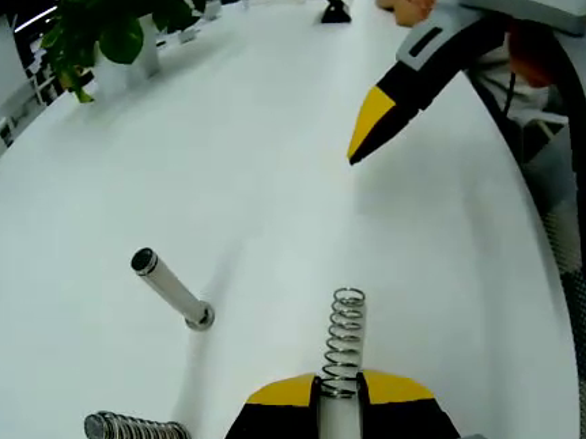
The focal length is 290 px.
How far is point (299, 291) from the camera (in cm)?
15.3
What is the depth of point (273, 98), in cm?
28.7
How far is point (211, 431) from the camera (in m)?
0.107
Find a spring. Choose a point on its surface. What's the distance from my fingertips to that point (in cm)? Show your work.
Where the fingertips would meet: at (340, 375), depth ≈ 11.6 cm
Spring: at (344, 339), depth ≈ 13.6 cm
Forward = object depth - fingertip depth = 13.6 - 11.6 = 2.0 cm
Right of the fingertips ≈ 0.3 cm
Down from the fingertips ≈ -1.0 cm
Distance = √(forward² + right² + down²) = √(2.0² + 0.3² + (-1.0)²) = 2.3 cm
